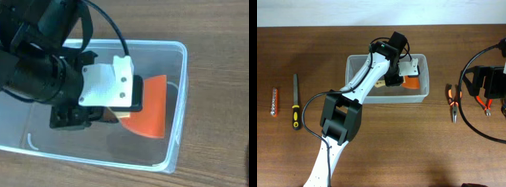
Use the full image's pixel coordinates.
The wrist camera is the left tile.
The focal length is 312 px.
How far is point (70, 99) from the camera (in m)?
0.390
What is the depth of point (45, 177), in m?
0.536
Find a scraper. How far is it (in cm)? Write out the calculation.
Position in the image: (151, 117)
Endpoints: (142, 135), (145, 80)
Apparent size = sqrt((145 - 142)^2 + (135 - 80)^2) = 55 px
True size: about 8.6 cm
Distance from the camera = focal length * true size / apparent size = 312 * 8.6 / 55 = 48.8 cm
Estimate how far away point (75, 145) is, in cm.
54.2
